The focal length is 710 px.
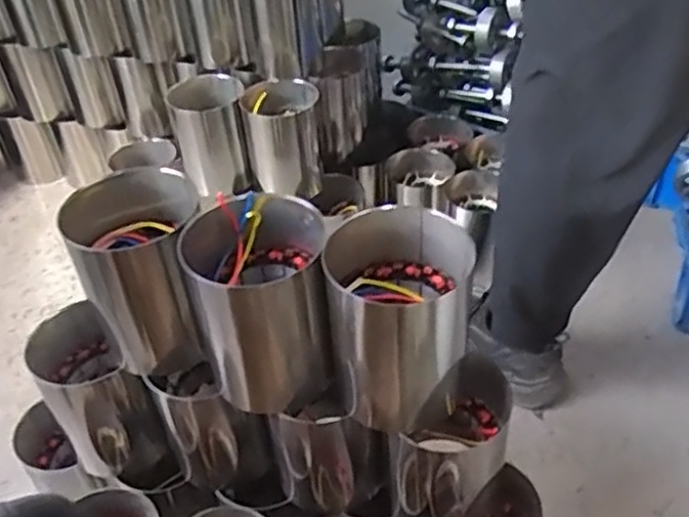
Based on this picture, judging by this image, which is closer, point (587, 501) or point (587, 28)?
point (587, 28)

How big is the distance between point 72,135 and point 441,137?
0.715 metres

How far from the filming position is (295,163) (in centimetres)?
116.2

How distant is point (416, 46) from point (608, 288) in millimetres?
552

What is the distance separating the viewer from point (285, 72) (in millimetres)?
1142

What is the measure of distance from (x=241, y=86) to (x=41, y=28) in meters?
0.378

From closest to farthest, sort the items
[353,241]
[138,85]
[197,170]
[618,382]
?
[353,241], [618,382], [197,170], [138,85]

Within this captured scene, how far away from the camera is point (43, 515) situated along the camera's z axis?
1.407 ft

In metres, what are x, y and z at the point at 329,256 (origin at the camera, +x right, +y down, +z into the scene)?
(-0.013, -0.002, 0.615)

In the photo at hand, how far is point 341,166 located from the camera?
1261mm

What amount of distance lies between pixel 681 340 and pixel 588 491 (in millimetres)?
326

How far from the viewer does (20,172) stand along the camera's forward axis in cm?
151.3

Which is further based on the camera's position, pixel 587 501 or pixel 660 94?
pixel 587 501

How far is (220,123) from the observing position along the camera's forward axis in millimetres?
1118

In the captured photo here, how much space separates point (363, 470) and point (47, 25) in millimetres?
947

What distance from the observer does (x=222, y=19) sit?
1.151 m

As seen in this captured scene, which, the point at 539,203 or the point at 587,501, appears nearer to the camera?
the point at 539,203

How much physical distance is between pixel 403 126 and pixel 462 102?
0.117 m

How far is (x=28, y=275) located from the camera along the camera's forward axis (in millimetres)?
1288

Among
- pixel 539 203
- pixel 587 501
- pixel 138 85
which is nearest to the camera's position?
pixel 539 203

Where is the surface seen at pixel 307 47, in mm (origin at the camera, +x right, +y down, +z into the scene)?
(-59, -337, 1143)

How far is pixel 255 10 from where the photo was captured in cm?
110.4

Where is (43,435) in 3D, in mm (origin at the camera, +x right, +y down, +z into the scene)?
(-375, 221, 907)
